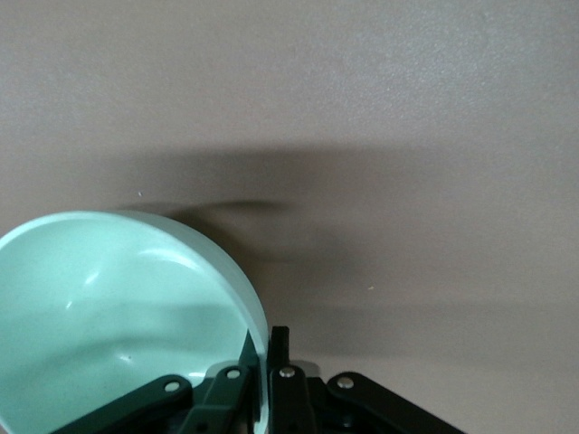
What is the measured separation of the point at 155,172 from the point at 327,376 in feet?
0.453

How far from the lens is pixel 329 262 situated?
168 millimetres

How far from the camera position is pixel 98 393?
0.571ft

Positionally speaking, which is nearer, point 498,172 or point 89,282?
point 498,172

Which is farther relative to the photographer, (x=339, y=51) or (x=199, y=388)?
(x=339, y=51)

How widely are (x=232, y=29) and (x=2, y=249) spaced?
0.125 m

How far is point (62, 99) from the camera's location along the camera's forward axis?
16.7 centimetres

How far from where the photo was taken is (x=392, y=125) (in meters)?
0.147

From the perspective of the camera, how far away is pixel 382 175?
0.154 metres

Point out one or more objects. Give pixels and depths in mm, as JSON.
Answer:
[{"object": "bowl", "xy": [109, 308], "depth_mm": 180}]

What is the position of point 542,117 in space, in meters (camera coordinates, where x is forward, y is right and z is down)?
(0.138, 0.100, -0.040)

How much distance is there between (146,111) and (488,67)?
0.485 feet

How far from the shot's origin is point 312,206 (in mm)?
162

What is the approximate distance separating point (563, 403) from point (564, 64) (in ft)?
0.510

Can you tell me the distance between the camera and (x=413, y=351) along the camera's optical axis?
0.570 ft

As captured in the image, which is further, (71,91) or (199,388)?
(71,91)

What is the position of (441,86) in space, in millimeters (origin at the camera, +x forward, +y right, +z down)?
(141, 60, -53)

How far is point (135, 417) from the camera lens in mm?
95
